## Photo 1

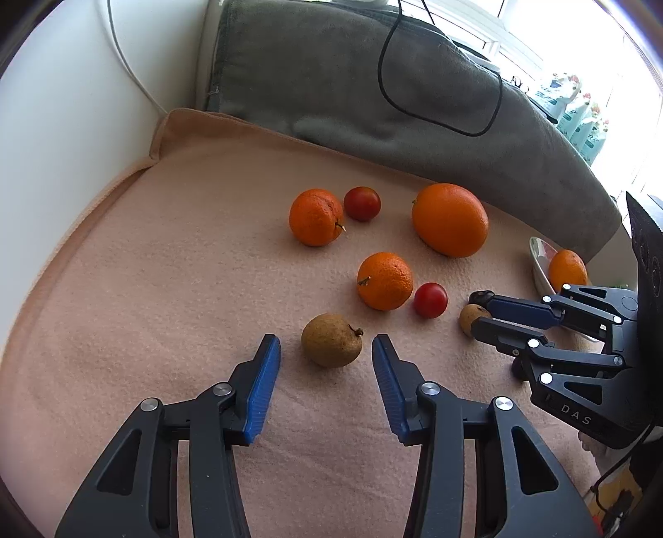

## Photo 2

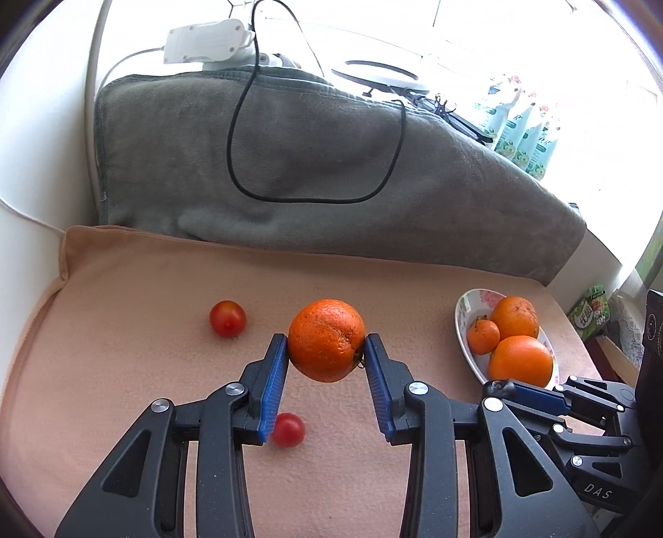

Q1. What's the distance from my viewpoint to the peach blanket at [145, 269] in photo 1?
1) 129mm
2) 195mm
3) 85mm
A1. 1

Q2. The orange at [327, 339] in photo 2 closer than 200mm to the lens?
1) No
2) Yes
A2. 2

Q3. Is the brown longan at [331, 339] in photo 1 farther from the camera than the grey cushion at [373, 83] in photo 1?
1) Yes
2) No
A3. 2

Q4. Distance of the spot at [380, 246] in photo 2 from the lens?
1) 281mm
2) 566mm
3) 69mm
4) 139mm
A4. 1

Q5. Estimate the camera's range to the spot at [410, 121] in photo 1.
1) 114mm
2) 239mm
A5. 2

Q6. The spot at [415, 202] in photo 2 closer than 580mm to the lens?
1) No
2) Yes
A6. 2

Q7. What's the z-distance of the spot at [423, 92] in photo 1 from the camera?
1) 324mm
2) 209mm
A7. 2

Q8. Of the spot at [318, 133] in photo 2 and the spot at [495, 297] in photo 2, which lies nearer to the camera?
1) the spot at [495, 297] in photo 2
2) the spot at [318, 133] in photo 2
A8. 2

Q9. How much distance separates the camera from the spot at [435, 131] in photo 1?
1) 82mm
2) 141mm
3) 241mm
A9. 3

